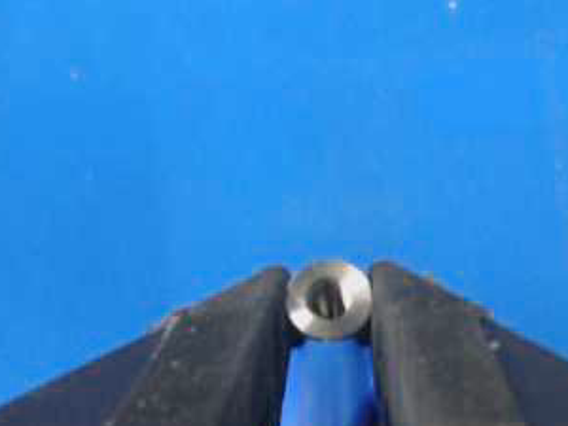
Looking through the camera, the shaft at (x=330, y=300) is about 15.6 cm away.
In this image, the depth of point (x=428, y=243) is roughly 26.2 cm.
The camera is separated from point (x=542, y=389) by 9.8 cm.
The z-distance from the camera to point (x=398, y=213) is 26.6 cm.
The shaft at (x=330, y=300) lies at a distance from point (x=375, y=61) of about 13.8 cm.
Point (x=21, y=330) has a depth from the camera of 25.7 cm.
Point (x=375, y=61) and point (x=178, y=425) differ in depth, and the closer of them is point (x=178, y=425).
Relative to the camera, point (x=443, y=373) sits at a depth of 10.2 cm.
